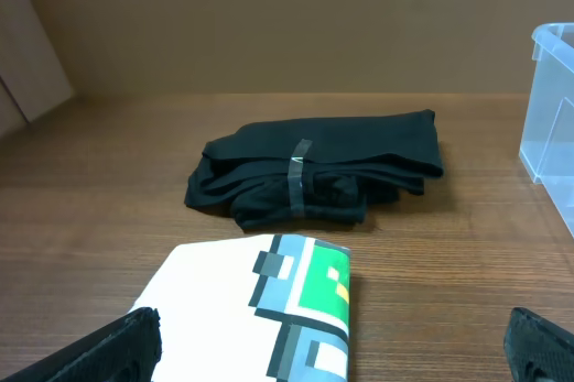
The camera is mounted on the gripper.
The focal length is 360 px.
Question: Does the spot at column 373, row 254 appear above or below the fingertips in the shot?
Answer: above

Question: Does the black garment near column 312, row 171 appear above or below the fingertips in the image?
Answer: above

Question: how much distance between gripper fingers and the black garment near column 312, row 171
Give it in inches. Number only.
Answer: 9.5

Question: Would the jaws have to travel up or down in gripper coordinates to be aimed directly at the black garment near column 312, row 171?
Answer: down

